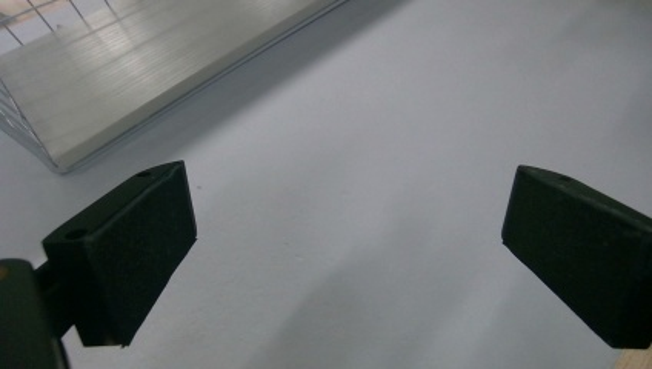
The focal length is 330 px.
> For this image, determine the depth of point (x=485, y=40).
9.9 in or so.
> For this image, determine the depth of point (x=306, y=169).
7.7 in or so.
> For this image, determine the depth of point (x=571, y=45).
9.5 in or so.
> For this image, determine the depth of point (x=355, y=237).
6.6 in or so.
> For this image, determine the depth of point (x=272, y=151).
8.1 in or so.
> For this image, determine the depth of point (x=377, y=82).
9.2 in or so.
